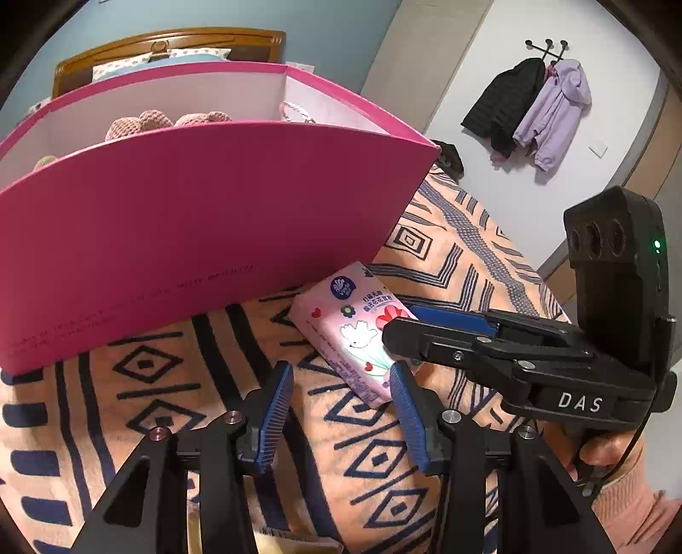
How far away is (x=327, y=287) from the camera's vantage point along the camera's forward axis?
0.144 metres

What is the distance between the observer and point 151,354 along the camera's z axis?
110 millimetres

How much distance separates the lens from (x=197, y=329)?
129 millimetres

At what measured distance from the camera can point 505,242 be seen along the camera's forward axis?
1.137ft

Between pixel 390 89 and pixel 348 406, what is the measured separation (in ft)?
7.318

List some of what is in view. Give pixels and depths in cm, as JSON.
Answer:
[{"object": "tall pink box", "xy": [204, 222], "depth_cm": 8.8}, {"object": "pink tissue pack", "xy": [350, 328], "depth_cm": 13.5}]

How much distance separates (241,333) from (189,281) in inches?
1.68

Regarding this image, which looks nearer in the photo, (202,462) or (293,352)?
(202,462)

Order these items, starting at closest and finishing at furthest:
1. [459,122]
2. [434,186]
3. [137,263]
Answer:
[137,263] < [434,186] < [459,122]

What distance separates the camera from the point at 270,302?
0.155 m

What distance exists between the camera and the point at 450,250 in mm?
262

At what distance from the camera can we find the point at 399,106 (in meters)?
1.530

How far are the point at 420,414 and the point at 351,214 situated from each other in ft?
0.339

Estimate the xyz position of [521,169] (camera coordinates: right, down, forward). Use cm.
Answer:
(94.7, -70.0, 102.8)

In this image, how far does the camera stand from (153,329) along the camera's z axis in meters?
0.118

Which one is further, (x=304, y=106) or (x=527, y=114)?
(x=527, y=114)

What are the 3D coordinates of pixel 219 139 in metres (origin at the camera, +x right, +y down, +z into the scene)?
(-0.039, -0.051, 0.064)
